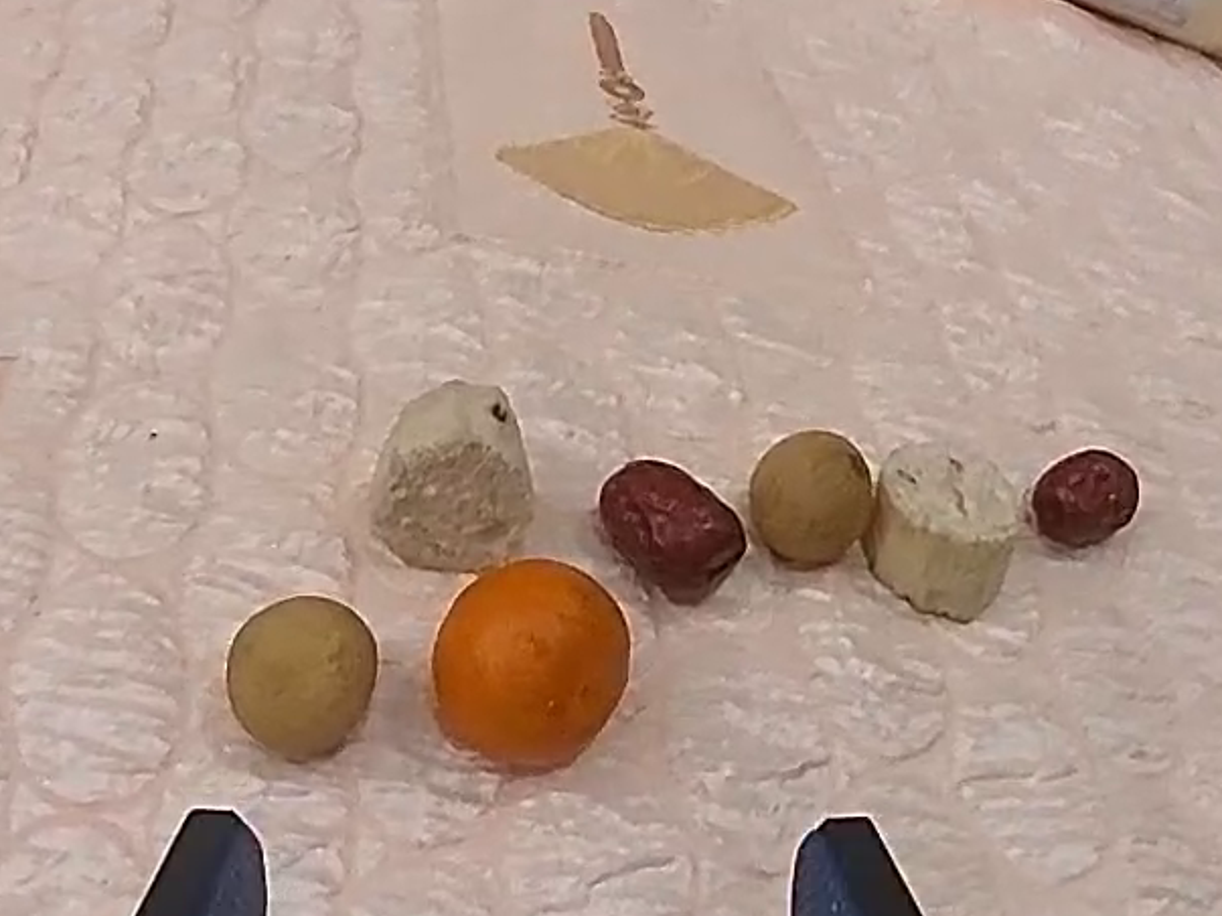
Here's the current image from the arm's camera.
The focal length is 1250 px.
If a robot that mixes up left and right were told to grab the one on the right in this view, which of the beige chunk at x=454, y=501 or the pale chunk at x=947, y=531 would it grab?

the beige chunk

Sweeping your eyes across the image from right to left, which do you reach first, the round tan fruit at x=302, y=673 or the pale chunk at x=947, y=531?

the pale chunk

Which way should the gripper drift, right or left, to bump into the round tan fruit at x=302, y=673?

left

